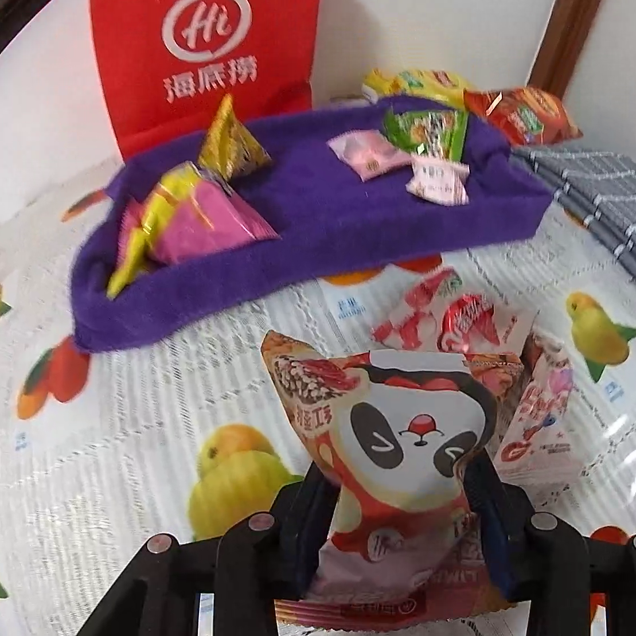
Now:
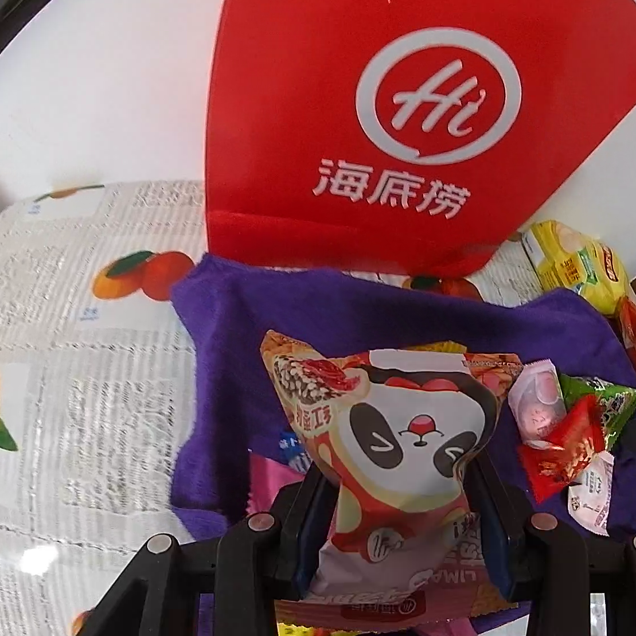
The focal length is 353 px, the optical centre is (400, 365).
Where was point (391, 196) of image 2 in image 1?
[212, 83]
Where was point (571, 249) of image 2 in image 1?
[392, 75]
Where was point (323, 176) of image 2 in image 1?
[168, 89]
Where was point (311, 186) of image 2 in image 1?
[165, 97]
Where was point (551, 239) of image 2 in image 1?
[377, 79]
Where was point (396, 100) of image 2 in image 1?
[184, 35]
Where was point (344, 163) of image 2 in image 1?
[175, 76]
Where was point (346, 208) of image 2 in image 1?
[190, 102]
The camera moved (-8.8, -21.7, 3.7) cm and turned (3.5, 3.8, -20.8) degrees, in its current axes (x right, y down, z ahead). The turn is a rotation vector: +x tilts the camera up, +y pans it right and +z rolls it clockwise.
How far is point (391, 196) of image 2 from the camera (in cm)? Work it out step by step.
Same point in image 1: (212, 83)
Lens distortion: too large to triangulate
Depth by eye ≈ 19.7 cm
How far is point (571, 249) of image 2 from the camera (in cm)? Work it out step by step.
Same point in image 1: (392, 75)
Lens distortion: too large to triangulate
Depth by eye ≈ 33.7 cm
